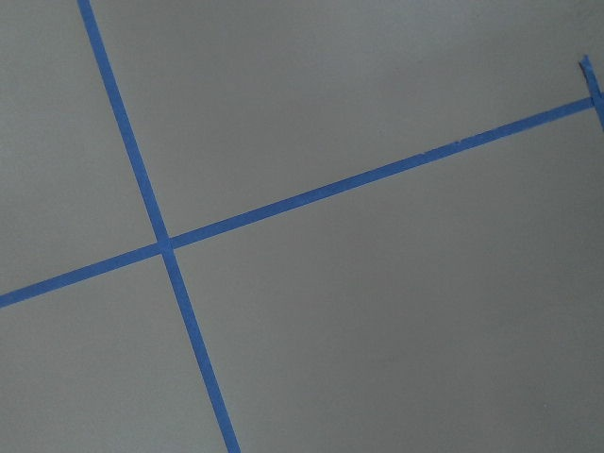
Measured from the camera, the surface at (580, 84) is 39.0 centimetres away.
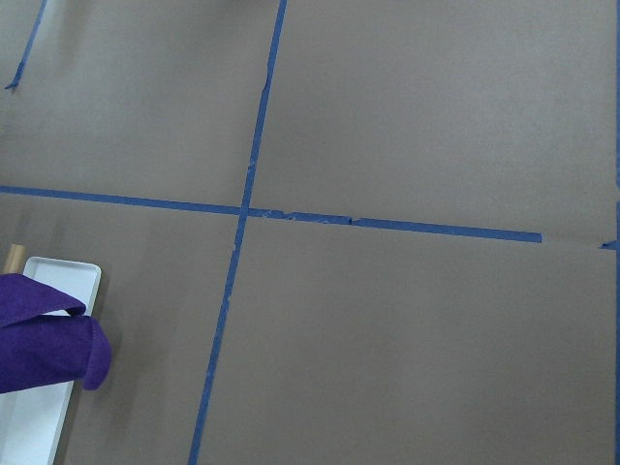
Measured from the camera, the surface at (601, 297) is 42.6 centimetres away.
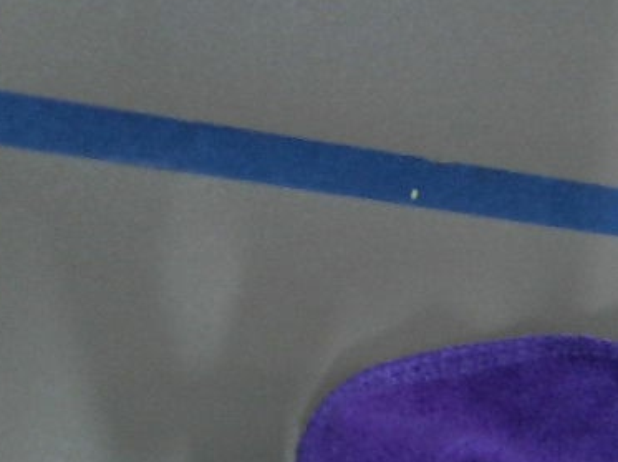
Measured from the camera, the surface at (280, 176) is 15.1 centimetres away.
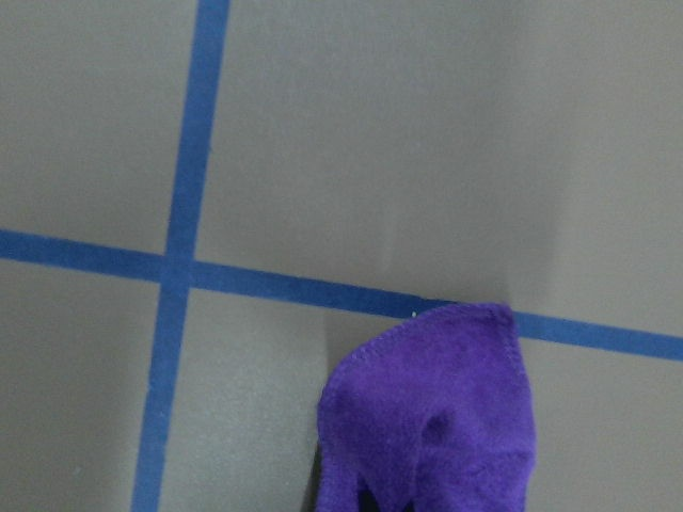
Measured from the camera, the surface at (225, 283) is 17.6 centimetres away.
